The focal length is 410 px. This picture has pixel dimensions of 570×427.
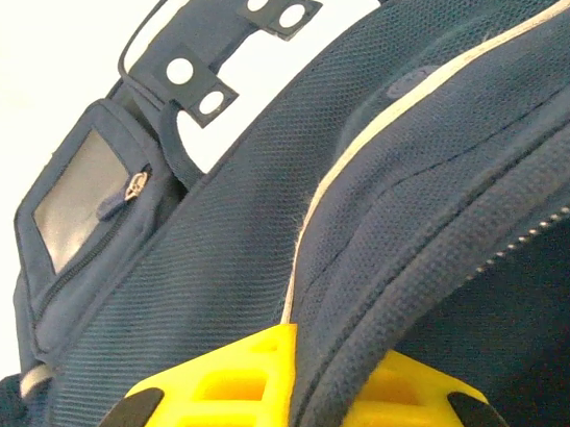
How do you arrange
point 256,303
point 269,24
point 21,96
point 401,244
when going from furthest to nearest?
point 21,96
point 269,24
point 256,303
point 401,244

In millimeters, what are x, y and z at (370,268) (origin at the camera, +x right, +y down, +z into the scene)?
(14, 9, 64)

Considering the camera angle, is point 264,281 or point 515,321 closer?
point 515,321

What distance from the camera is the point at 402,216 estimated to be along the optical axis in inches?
2.63

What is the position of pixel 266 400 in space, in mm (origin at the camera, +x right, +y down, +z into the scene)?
(-3, 28, 61)

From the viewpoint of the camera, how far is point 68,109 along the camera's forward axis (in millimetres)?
403

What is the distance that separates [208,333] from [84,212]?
14.3cm

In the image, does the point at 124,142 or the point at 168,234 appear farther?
the point at 124,142

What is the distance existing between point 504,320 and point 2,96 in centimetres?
40.7

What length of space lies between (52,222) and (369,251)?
0.883ft

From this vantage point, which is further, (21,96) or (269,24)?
(21,96)

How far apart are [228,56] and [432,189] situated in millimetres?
176

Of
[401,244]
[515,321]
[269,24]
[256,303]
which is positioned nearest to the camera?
[401,244]

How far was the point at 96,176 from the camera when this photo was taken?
26.2 centimetres

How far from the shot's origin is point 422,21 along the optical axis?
0.481ft

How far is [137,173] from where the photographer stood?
0.23 metres

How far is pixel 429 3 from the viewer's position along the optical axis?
146mm

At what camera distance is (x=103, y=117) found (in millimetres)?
280

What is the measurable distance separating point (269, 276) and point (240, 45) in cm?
12.8

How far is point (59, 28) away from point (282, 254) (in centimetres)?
33.5

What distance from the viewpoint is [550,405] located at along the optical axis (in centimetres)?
11.1

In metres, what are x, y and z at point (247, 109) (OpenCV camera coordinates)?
(-0.017, -0.049, 0.193)

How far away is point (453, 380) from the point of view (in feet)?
0.21
